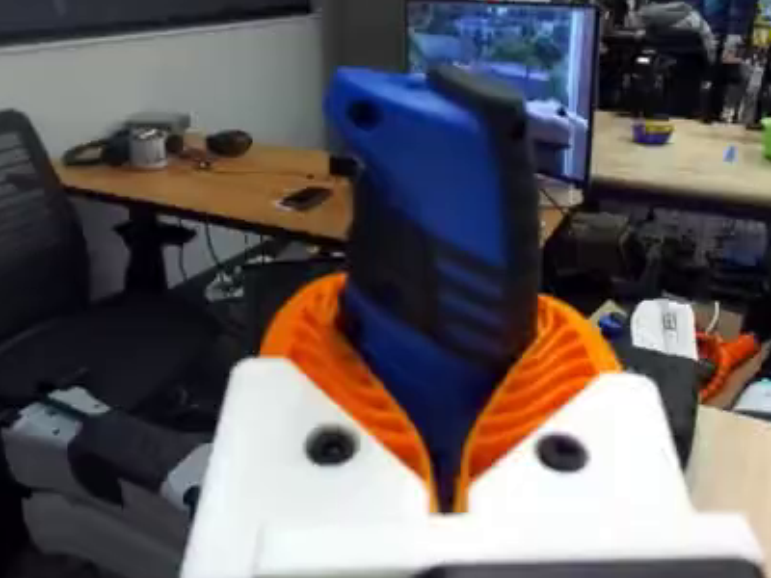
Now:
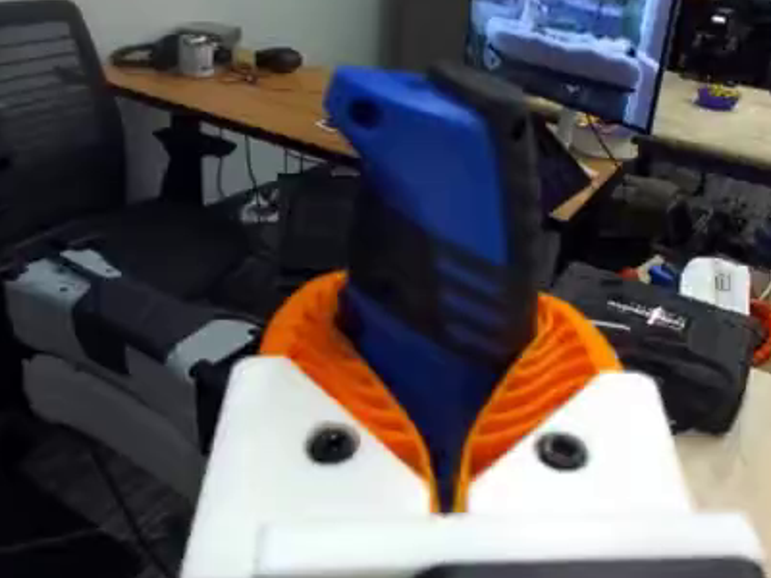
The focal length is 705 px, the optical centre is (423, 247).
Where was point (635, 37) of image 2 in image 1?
[563, 98]
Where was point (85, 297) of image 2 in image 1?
[79, 436]
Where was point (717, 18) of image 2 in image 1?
[642, 59]
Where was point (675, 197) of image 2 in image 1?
[626, 229]
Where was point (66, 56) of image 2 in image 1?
[19, 165]
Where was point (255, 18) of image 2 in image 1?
[202, 107]
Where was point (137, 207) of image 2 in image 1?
[102, 303]
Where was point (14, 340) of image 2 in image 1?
[13, 480]
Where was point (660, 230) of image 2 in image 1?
[616, 261]
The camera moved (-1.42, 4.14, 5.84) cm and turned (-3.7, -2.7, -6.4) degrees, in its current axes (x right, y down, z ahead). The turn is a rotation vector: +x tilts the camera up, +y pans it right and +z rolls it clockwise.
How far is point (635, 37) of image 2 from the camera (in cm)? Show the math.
Match in image 1: (563, 98)
Lens distortion: small
With the camera's turn undone = (563, 98) rotated by (3.7, 2.7, 6.4) degrees = (619, 67)
Shift in y = 67 − 37 = 30 px
Pixels from centre = 67 − 247 = -180 px
Depth = (focal length × move down − pixels from centre × move ahead) ÷ shift = (705 × 4.14 − (-180) × 5.84) ÷ 30 = (2918.7 − (-1051.2)) ÷ 30 = 3969.9 ÷ 30 = 132.3 cm
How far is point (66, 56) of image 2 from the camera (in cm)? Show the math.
Match in image 1: (19, 165)
Lens distortion: small
With the camera's turn undone = (19, 165) rotated by (3.7, 2.7, 6.4) degrees = (72, 79)
Shift in y = 79 − 56 = 23 px
Pixels from centre = 79 − 247 = -168 px
Depth = (focal length × move down − pixels from centre × move ahead) ÷ shift = (705 × 4.14 − (-168) × 5.84) ÷ 23 = (2918.7 − (-981.12)) ÷ 23 = 3899.82 ÷ 23 = 169.6 cm
